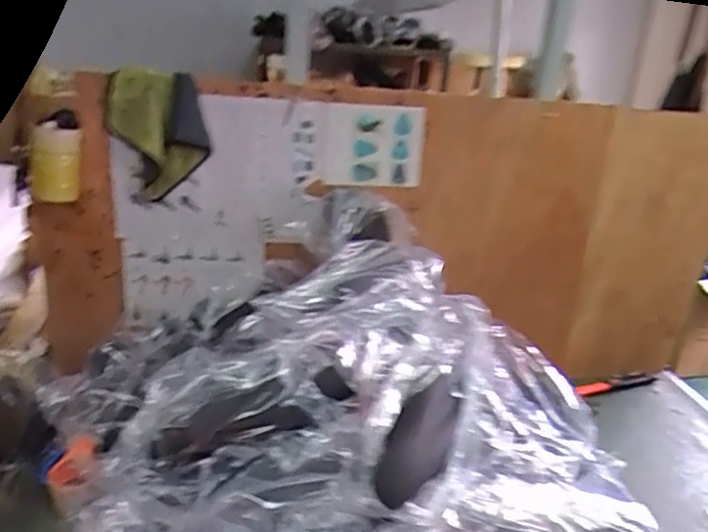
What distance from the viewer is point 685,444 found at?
128.2cm

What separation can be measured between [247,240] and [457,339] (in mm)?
705

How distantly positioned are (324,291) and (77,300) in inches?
26.53

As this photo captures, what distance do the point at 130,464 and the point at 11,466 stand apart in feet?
1.12

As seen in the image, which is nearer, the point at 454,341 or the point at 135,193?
the point at 454,341

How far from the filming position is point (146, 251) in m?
1.20

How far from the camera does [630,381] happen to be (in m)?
1.48

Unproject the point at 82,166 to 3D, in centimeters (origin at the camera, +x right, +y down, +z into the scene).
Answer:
(-53.3, -19.5, 116.4)

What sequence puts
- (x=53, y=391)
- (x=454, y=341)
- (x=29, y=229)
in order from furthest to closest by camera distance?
(x=29, y=229) > (x=53, y=391) > (x=454, y=341)

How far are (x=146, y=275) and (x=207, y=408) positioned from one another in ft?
1.64

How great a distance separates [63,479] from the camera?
98.2cm

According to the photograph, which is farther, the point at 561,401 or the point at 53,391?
the point at 53,391

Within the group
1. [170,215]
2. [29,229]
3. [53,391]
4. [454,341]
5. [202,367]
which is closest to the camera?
[454,341]

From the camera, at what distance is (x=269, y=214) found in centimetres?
120.7

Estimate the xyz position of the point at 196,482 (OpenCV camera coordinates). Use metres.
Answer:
(-0.188, 0.258, 0.707)

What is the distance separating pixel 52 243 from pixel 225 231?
33.4 cm

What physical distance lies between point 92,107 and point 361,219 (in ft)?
1.88

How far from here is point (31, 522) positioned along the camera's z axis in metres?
1.05

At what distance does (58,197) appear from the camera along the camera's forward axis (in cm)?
111.1

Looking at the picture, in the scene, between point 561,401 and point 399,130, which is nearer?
point 561,401

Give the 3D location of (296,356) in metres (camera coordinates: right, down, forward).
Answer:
(-0.074, 0.117, 0.767)

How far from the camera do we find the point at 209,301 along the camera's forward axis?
1.19 metres

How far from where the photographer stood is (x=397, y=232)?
101.7 cm
